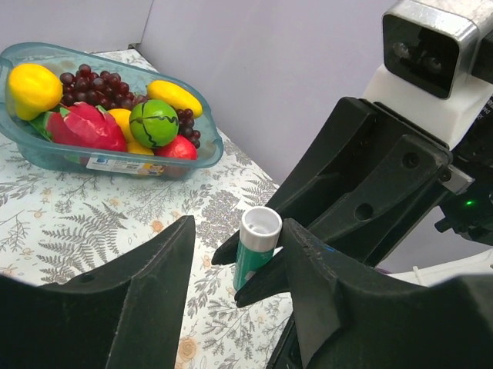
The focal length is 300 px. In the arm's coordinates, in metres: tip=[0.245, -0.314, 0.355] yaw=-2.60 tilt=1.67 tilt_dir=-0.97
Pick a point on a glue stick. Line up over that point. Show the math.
Glue stick: at (256, 249)
Going straight down, the gripper lands at: (237, 223)
Gap right in the image ≈ 0.011 m
Gap up in the image ≈ -0.010 m
Image right, in the arm's axes = (cos(yaw), sin(yaw)) = (cos(-2.60), sin(-2.60)) = (-0.857, -0.516)
Image up, in the arm's axes = (-sin(yaw), cos(yaw)) = (0.516, -0.857)
Move = gap right * image right + gap up * image up = 0.011 * (-0.857, -0.516) + (-0.010) * (0.516, -0.857) = (-0.015, 0.003) m
Target = tip + move = (0.245, -0.314) + (-0.015, 0.003) = (0.230, -0.311) m
Length of the move = sqrt((-0.015)^2 + 0.003^2) = 0.015 m
Lined up before the move (within 0.02 m)? 0.015 < 0.02, so yes
